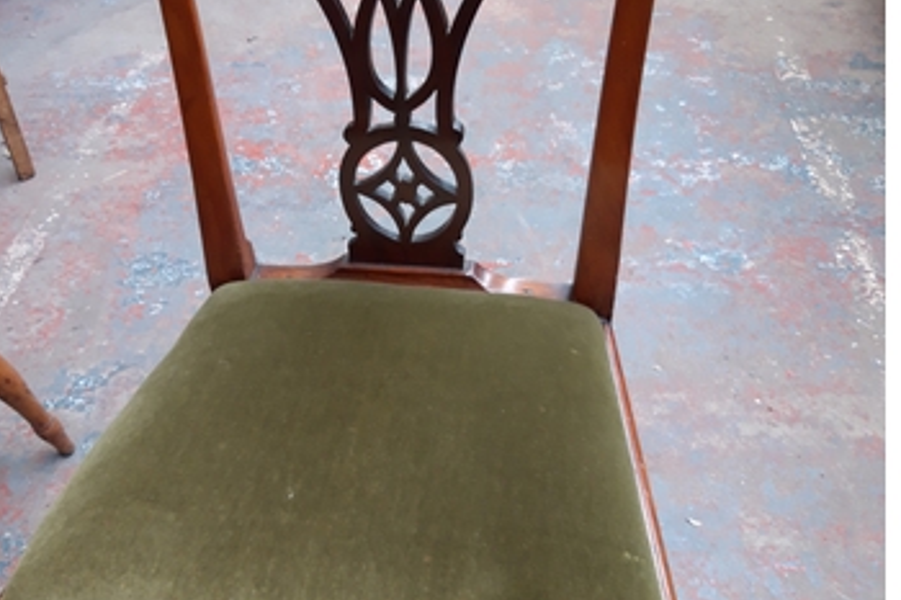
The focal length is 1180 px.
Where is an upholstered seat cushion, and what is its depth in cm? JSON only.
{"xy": [366, 498], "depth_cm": 90.8}
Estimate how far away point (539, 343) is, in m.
1.04
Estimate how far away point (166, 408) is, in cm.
99.0
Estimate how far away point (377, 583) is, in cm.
85.6
